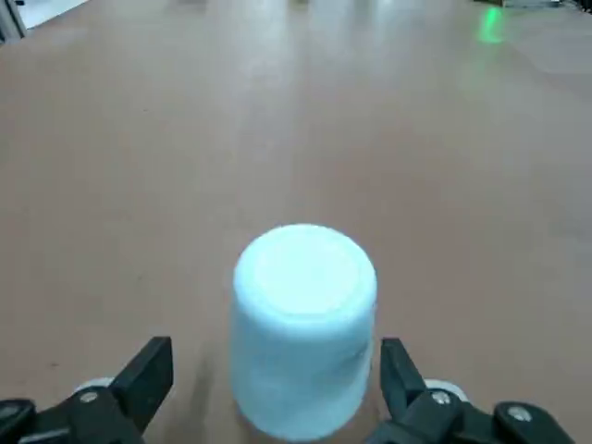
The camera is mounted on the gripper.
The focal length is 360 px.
The camera sees the spot at (399, 297) at a depth of 9.2 inches.
The segment joining the spot at (134, 181) and the spot at (287, 143) has a length of 5.9 inches.
As for the spot at (287, 143) and the spot at (228, 61), the farther away is the spot at (228, 61).
The spot at (512, 287) appears at a camera distance of 9.6 inches.
Looking through the camera, the spot at (525, 188) is about 12.9 inches away.
The distance from the spot at (228, 61) to the spot at (512, 287) is 19.0 inches.
The spot at (344, 200) is at a depth of 12.0 inches.
A straight line from the spot at (525, 188) to the spot at (399, 297) would be 7.4 inches long.
